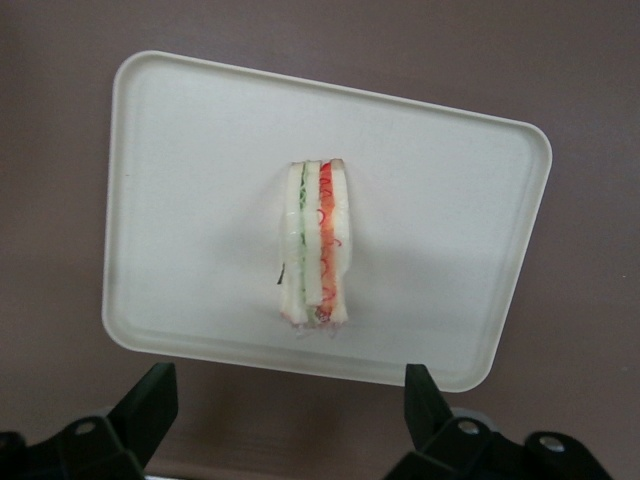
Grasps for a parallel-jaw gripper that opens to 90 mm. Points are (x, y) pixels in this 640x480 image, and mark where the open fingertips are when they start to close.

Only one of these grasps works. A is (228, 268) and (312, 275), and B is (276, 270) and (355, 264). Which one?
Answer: B

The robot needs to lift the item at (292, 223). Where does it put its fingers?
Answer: [[274, 244], [359, 249]]

